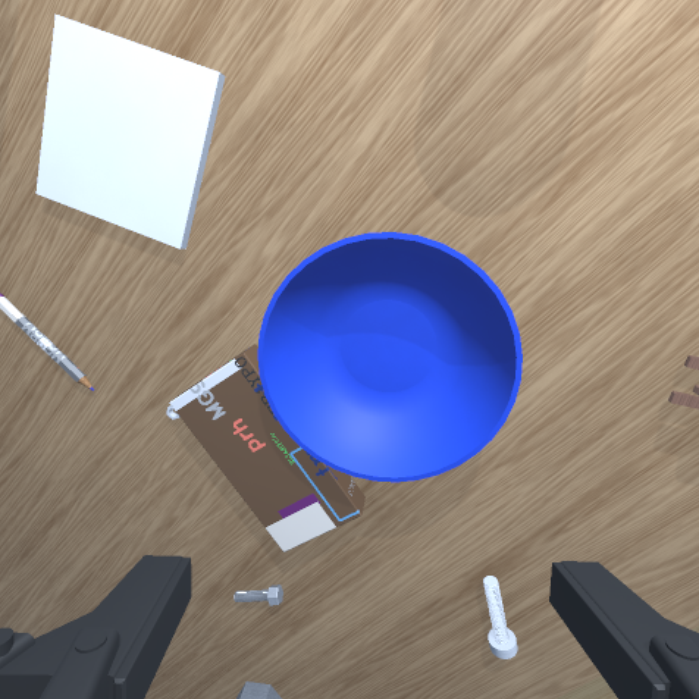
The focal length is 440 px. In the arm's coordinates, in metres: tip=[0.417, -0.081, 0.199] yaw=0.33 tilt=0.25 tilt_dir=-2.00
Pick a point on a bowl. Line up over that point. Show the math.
Bowl: pixel (389, 357)
Going straight down, the gripper lands at: (400, 345)
Error right in the image ≈ -0.006 m
Error up in the image ≈ -0.008 m
Image right, in the arm's axes = (cos(yaw), sin(yaw)) = (cos(0.33), sin(0.33)) = (0.946, 0.324)
Image up, in the arm's axes = (-sin(yaw), cos(yaw)) = (-0.324, 0.946)
Move = error right × image right + error up × image up = -0.006 × (0.946, 0.324) + (-0.008) × (-0.324, 0.946) = (-0.003, -0.010) m
New position = tip + move = (0.417, -0.081) + (-0.003, -0.010) = (0.414, -0.091) m
Distance to move = √((-0.003)² + (-0.010)²) = 0.010 m
Lined up before moving (within 0.02 m)? 0.010 < 0.02, so yes
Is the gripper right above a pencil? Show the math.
Pencil: pixel (19, 319)
Going straight down, the gripper lands at: (400, 345)
Error right in the image ≈ -0.269 m
Error up in the image ≈ 0.000 m
Image right, in the arm's axes = (cos(yaw), sin(yaw)) = (cos(0.33), sin(0.33)) = (0.946, 0.324)
Image up, in the arm's axes = (-sin(yaw), cos(yaw)) = (-0.324, 0.946)
Move = error right × image right + error up × image up = -0.269 × (0.946, 0.324) + 0.000 × (-0.324, 0.946) = (-0.254, -0.087) m
New position = tip + move = (0.417, -0.081) + (-0.254, -0.087) = (0.163, -0.168) m
Distance to move = √((-0.254)² + (-0.087)²) = 0.268 m
Lined up (within 0.02 m)? 0.268 ≥ 0.02, so no
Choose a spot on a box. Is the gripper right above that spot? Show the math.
Box: pixel (266, 455)
Going straight down, the gripper lands at: (400, 345)
Error right in the image ≈ -0.083 m
Error up in the image ≈ -0.077 m
Image right, in the arm's axes = (cos(yaw), sin(yaw)) = (cos(0.33), sin(0.33)) = (0.946, 0.324)
Image up, in the arm's axes = (-sin(yaw), cos(yaw)) = (-0.324, 0.946)
Move = error right × image right + error up × image up = -0.083 × (0.946, 0.324) + (-0.077) × (-0.324, 0.946) = (-0.054, -0.100) m
New position = tip + move = (0.417, -0.081) + (-0.054, -0.100) = (0.363, -0.181) m
Distance to move = √((-0.054)² + (-0.100)²) = 0.114 m
Lined up (within 0.02 m)? 0.114 ≥ 0.02, so no
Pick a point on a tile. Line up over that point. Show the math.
Tile: pixel (127, 131)
Going straight down, the gripper lands at: (400, 345)
Error right in the image ≈ -0.170 m
Error up in the image ≈ 0.122 m
Image right, in the arm's axes = (cos(yaw), sin(yaw)) = (cos(0.33), sin(0.33)) = (0.946, 0.324)
Image up, in the arm's axes = (-sin(yaw), cos(yaw)) = (-0.324, 0.946)
Move = error right × image right + error up × image up = -0.170 × (0.946, 0.324) + 0.122 × (-0.324, 0.946) = (-0.200, 0.060) m
New position = tip + move = (0.417, -0.081) + (-0.200, 0.060) = (0.217, -0.021) m
Distance to move = √((-0.200)² + 0.060²) = 0.209 m
Lined up before moving (within 0.02 m)? 0.209 ≥ 0.02, so no
